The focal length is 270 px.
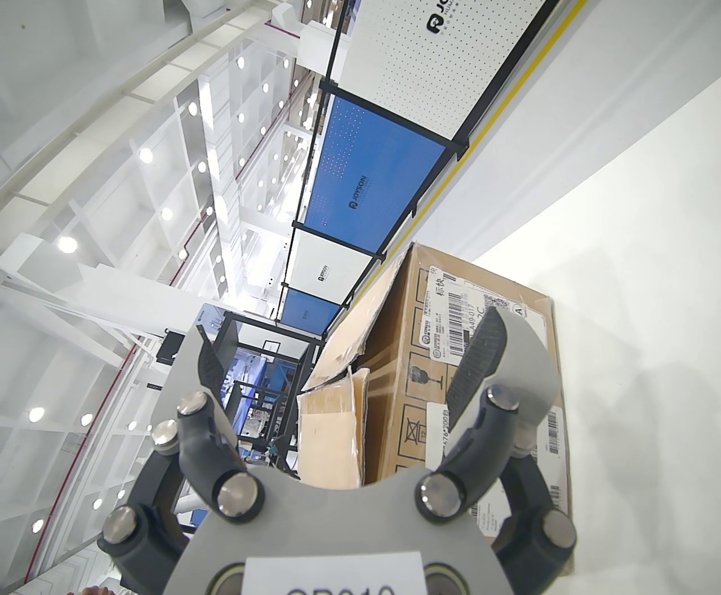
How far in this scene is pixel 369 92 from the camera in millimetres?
1821

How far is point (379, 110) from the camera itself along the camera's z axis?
1913mm

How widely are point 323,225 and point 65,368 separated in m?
4.816

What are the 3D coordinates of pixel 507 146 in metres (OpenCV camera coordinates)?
(0.953, -0.935, 1.468)

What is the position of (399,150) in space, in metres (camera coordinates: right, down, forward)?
(0.456, -1.285, 2.141)

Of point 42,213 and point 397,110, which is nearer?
point 397,110

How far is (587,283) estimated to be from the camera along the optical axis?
231mm

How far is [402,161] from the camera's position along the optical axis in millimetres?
2215

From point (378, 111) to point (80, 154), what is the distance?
3879 mm

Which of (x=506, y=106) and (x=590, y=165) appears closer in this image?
(x=590, y=165)

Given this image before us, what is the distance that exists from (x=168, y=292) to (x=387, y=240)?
3.272 meters

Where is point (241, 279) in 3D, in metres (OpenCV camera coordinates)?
(-2.510, -0.673, 6.718)

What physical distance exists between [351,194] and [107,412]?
229.65 inches

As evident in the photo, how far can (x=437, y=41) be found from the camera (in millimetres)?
1501

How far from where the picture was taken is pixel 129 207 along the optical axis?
461.4cm

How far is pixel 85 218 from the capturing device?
3875 mm

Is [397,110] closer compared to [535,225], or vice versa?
[535,225]

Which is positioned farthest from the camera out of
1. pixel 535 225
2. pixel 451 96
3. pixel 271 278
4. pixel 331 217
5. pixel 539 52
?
pixel 271 278

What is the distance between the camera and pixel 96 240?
4191 mm

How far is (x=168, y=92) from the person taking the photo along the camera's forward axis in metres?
3.841

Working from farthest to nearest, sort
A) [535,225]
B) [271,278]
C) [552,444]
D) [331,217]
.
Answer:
[271,278], [331,217], [535,225], [552,444]

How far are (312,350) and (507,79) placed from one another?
7.169ft

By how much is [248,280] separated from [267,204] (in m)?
2.017
